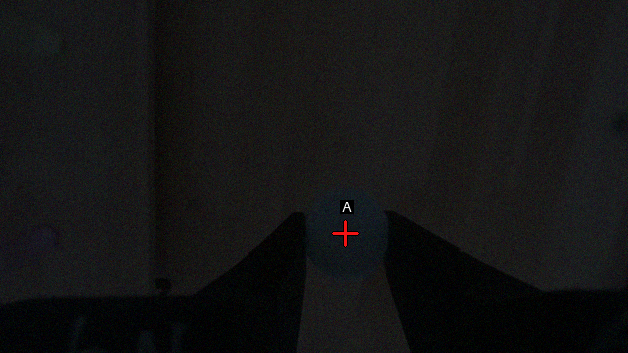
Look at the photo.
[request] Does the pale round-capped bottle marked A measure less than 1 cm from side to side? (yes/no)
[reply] no
